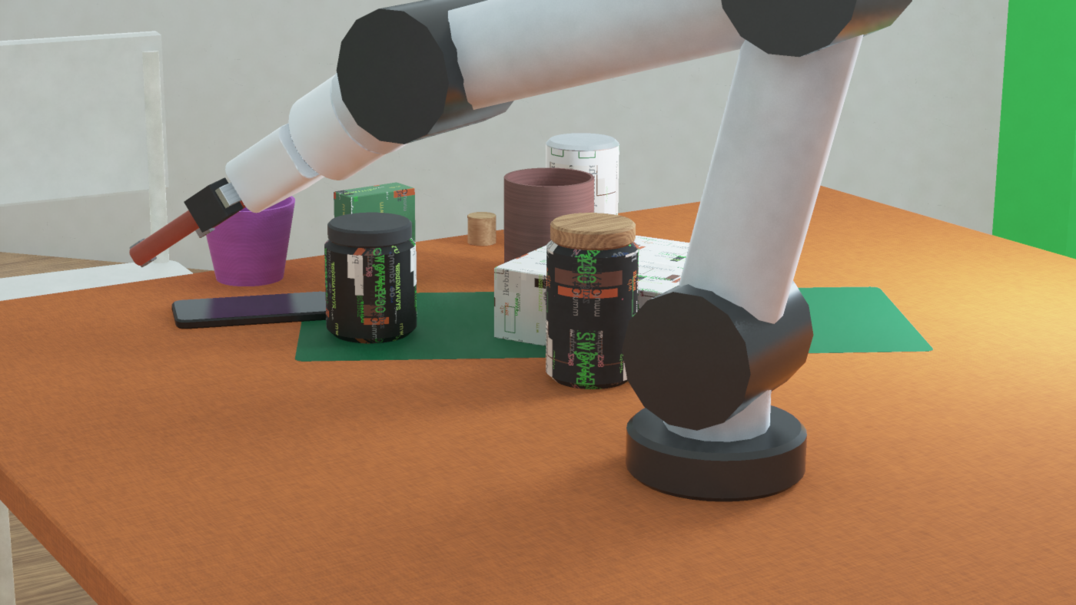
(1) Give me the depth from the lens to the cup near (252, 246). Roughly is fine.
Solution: 1.8 meters.
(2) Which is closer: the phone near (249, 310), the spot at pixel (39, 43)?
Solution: The phone near (249, 310).
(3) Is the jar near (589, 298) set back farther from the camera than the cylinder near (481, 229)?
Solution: No.
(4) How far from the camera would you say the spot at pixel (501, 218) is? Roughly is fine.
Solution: 4.7 meters.
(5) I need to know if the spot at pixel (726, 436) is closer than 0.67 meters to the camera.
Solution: No.
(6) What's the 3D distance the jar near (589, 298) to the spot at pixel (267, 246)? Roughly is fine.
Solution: 0.4 meters.
